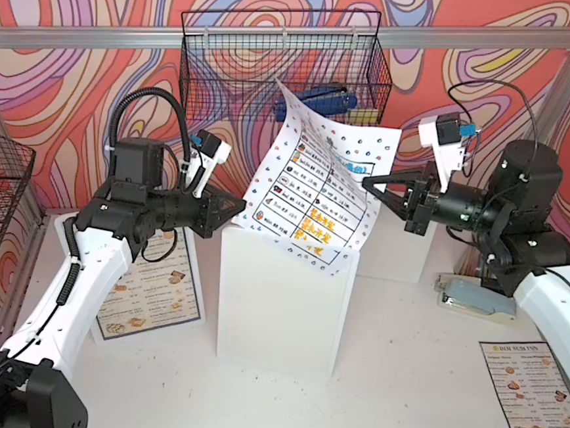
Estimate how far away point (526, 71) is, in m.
0.984
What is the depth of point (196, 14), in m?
0.905
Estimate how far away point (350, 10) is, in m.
0.901
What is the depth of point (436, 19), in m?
0.912
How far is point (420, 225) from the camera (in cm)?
62.4
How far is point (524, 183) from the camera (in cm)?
54.2
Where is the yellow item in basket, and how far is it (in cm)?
(360, 114), 85.6 cm
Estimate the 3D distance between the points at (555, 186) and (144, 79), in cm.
77.8
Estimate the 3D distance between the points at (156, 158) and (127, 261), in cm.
15.0
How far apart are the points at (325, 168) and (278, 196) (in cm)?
8.5
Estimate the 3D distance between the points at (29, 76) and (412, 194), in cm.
79.8
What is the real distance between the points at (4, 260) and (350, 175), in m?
0.840
